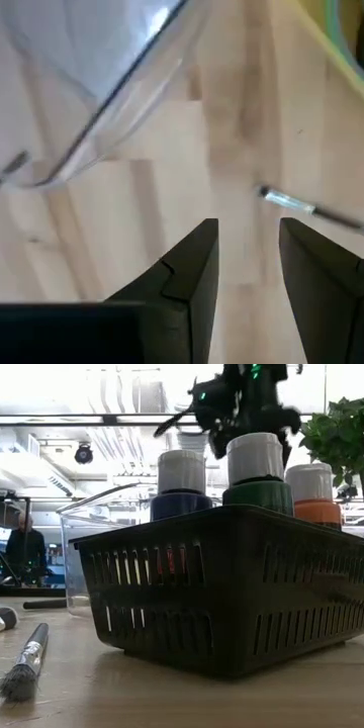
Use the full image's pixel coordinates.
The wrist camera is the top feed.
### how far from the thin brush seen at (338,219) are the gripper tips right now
188mm.

